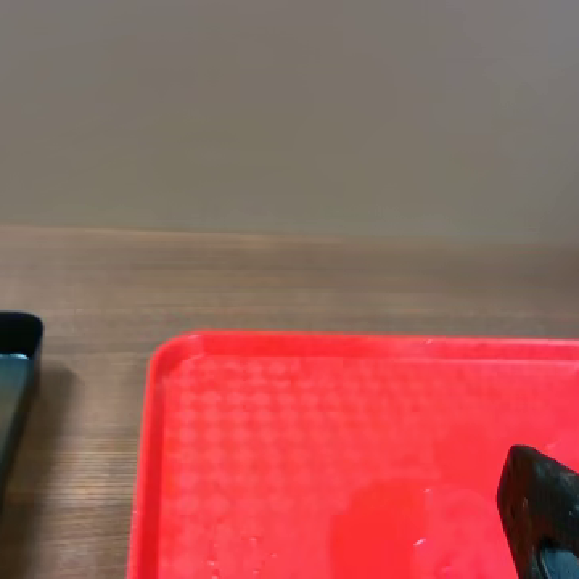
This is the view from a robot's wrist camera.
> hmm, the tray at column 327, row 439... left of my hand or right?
The side of the gripper that the tray at column 327, row 439 is on is the right.
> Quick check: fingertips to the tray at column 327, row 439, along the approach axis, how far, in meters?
The gripper's remaining advance to be level with the tray at column 327, row 439 is 0.193 meters.
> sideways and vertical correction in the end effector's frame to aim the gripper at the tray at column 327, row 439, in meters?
To center the tray at column 327, row 439 on the tool axis, the gripper moves 0.057 meters to the right and 0.165 meters down.
